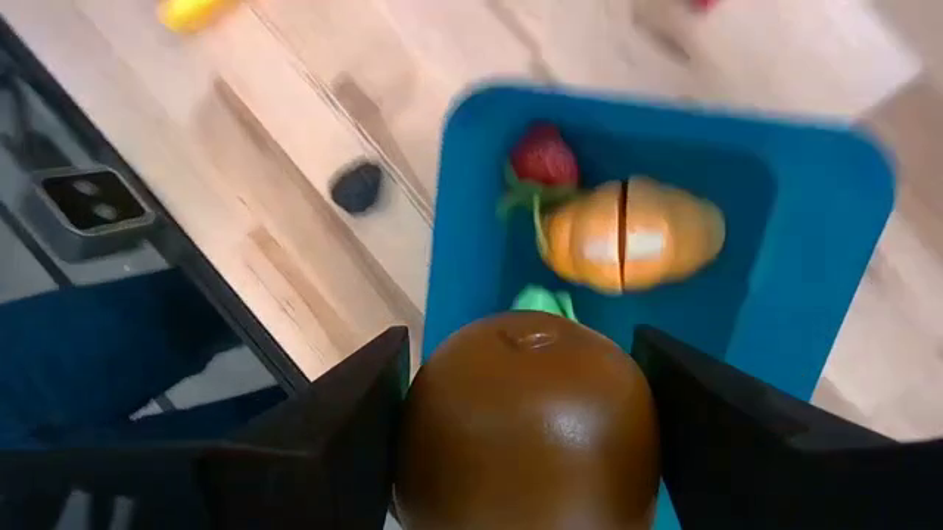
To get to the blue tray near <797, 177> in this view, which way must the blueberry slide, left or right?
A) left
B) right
B
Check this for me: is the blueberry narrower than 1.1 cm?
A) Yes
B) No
B
